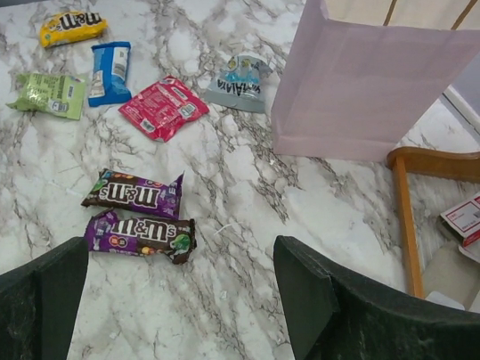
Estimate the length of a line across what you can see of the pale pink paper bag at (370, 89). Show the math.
True size ~ 16.2 cm
Edge pixels: (286, 65), (429, 106)
Size in pixels = sqrt((429 - 286)**2 + (106 - 65)**2) = 149 px
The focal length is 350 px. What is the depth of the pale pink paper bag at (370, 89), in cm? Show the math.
Distance from the camera = focal length * true size / size in pixels = 350 * 16.2 / 149 = 38.1 cm
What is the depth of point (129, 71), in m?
0.553
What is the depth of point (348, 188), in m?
0.457
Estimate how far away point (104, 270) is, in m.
0.394
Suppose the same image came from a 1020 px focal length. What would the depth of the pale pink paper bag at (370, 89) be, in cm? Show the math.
Distance from the camera = focal length * true size / size in pixels = 1020 * 16.2 / 149 = 110.9 cm
